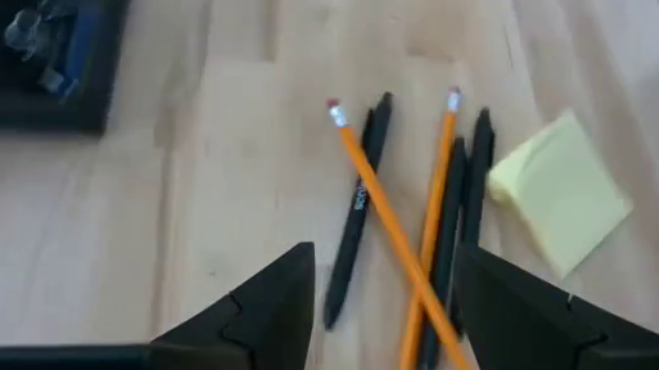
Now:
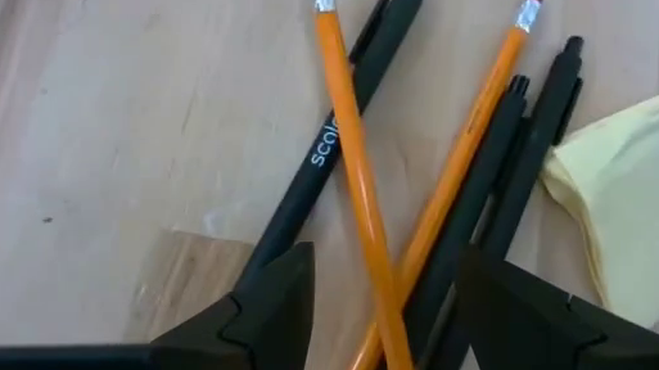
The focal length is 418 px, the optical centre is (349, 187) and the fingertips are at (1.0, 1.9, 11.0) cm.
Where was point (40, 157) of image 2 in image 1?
[201, 238]
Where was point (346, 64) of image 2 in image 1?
[360, 151]
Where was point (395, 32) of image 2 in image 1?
[381, 128]
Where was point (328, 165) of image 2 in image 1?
[364, 208]
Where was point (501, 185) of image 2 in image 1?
[465, 199]
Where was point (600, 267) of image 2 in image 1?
[537, 237]
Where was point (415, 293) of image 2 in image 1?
[433, 271]
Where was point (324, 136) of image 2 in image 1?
[358, 193]
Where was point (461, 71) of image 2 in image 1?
[424, 141]
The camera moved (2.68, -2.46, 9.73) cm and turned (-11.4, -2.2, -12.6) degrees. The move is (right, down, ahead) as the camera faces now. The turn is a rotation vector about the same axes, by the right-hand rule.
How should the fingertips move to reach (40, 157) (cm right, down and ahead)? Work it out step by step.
Same point in image 1: (201, 238)
Lens distortion: small
With the camera's turn undone = (201, 238) rotated by (11.4, 2.2, 12.6) degrees = (220, 124)
Parallax in x = 220 − 40 = 180 px
Pixels from centre = 220 − 349 = -129 px
Depth = (focal length × move right − pixels from centre × move ahead) ÷ parallax = (418 × 2.68 − (-129) × 9.73) ÷ 180 = (1120.24 − (-1255.17)) ÷ 180 = 2375.41 ÷ 180 = 13.2 cm
Right of the camera ≈ -9.9 cm
Down from the camera ≈ -1.0 cm
From the fingertips = (right, down, depth) − fingertips = (-9.9, -1.0, 13.2) − (1.0, 1.9, 11.0) = (-10.9, -2.9, 2.2) cm
Between the fingers? no
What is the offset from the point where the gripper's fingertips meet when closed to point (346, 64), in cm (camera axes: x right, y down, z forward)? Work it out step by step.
Same point in image 1: (360, 151)
Lens distortion: small
With the camera's turn undone = (360, 151) rotated by (11.4, 2.2, 12.6) degrees = (394, 70)
Parallax in x = 394 − 346 = 48 px
Pixels from centre = 394 − 349 = 45 px
Depth = (focal length × move right − pixels from centre × move ahead) ÷ parallax = (418 × 2.68 − 45 × 9.73) ÷ 48 = (1120.24 − 437.85) ÷ 48 = 682.39 ÷ 48 = 14.2 cm
Right of the camera = (x − centre x) × depth ÷ focal length = (346 − 349) × 14.2 ÷ 418 = -0.1 cm
Down from the camera = (y − centre y) × depth ÷ focal length = (64 − 187) × 14.2 ÷ 418 = -4.2 cm
From the fingertips = (right, down, depth) − fingertips = (-0.1, -4.2, 14.2) − (1.0, 1.9, 11.0) = (-1.1, -6.1, 3.2) cm
Between the fingers? no
